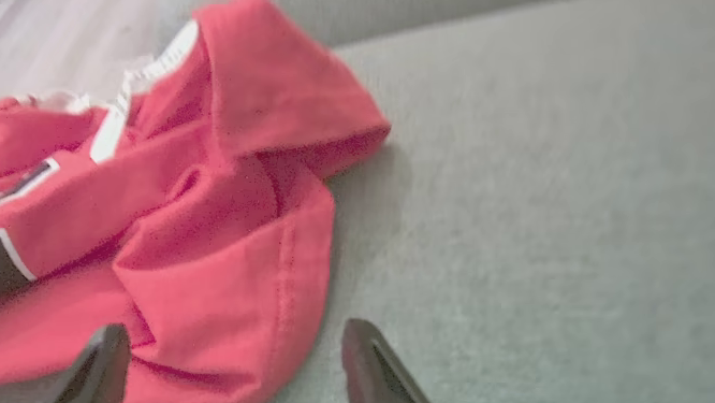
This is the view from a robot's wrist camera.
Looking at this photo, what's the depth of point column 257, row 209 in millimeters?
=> 182
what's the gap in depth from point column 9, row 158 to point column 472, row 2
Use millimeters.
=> 237
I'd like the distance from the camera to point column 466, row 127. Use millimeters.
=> 240
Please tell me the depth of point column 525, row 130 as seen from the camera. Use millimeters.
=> 232
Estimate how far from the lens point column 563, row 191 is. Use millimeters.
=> 205
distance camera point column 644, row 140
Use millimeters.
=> 218
